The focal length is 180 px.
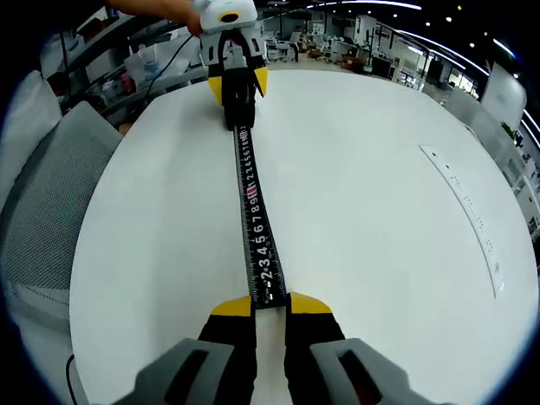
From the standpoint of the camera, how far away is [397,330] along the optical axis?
96 millimetres

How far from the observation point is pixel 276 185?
18.8cm

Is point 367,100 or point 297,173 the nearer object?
point 297,173

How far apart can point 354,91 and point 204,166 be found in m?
0.413

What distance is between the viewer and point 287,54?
137.66 inches

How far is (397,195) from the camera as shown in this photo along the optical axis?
17.6cm

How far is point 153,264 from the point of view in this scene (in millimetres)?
140

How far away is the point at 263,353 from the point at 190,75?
3.715 feet

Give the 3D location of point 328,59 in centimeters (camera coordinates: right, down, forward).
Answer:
(156.4, -397.4, 375.0)

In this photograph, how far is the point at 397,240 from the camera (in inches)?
5.69

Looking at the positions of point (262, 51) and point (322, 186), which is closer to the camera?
point (322, 186)

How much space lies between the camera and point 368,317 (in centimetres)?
10.8

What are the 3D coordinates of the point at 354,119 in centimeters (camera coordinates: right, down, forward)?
(14.7, -14.7, 27.4)

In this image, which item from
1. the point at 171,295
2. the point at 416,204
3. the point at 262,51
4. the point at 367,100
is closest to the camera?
the point at 171,295

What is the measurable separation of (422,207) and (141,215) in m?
0.329

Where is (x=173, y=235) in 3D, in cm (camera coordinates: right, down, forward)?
(-9.3, 3.1, 15.8)

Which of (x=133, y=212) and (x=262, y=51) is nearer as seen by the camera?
(x=133, y=212)

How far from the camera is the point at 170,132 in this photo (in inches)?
10.81

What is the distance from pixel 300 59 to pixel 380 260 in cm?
541.4

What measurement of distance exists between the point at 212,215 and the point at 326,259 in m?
0.110

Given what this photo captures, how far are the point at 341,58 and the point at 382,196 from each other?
548.5 cm

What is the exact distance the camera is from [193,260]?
14.3cm

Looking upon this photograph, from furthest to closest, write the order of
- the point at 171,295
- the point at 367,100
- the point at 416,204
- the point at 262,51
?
the point at 367,100 → the point at 262,51 → the point at 416,204 → the point at 171,295
